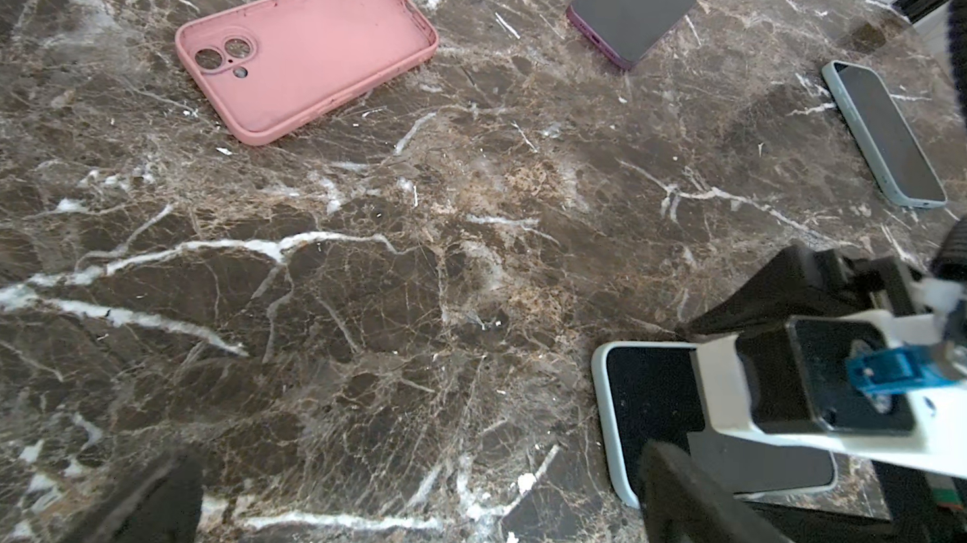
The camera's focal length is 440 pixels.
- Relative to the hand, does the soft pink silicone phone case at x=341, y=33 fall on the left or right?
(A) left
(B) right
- A
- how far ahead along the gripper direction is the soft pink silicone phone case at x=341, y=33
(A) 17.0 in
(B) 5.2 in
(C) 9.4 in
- C
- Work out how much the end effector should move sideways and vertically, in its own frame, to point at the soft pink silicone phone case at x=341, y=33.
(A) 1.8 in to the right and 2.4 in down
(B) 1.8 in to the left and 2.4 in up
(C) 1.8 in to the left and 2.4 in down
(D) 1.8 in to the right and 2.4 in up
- B
